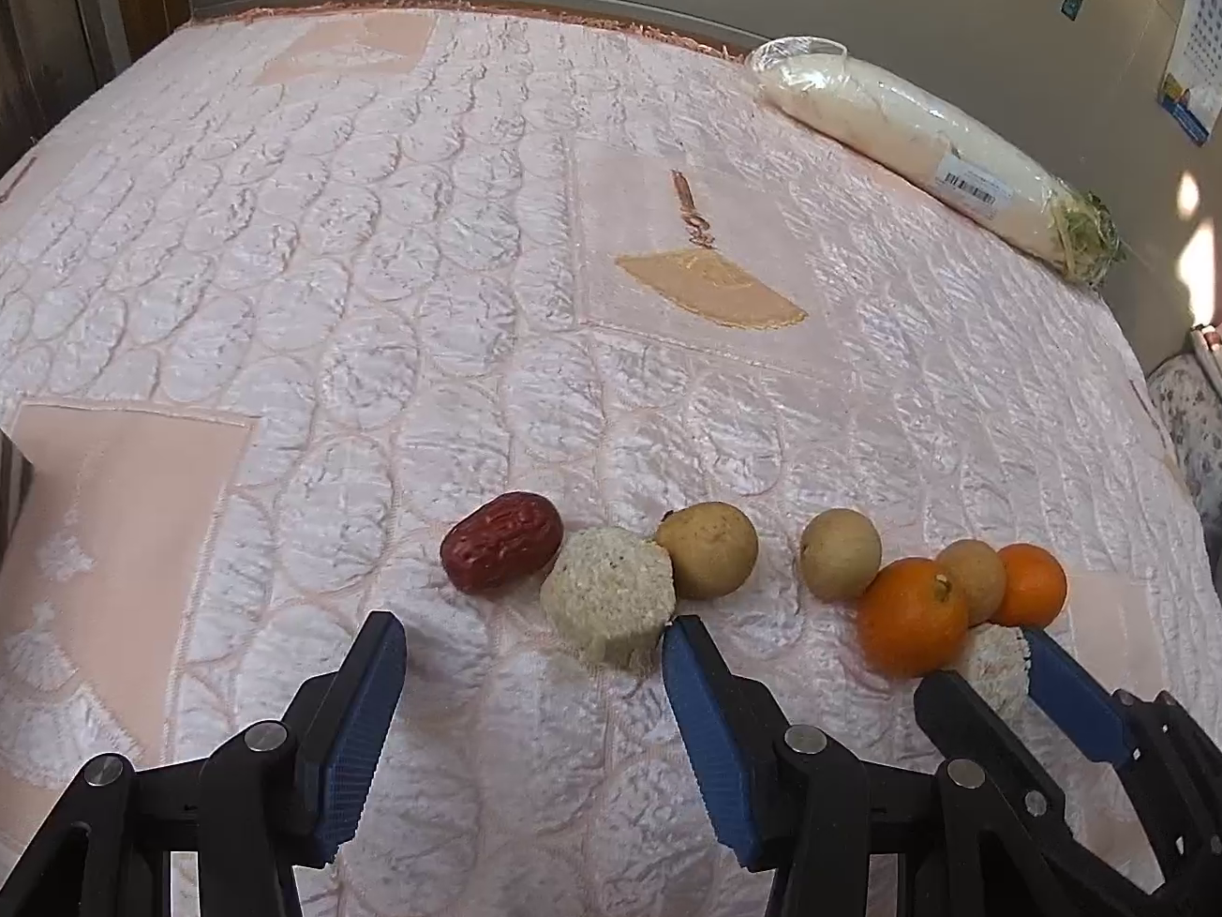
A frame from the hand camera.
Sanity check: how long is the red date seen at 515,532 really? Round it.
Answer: 3 centimetres.
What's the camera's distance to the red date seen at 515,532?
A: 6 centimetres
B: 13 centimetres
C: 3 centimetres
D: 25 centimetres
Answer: B
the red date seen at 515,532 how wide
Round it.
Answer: 2 centimetres.
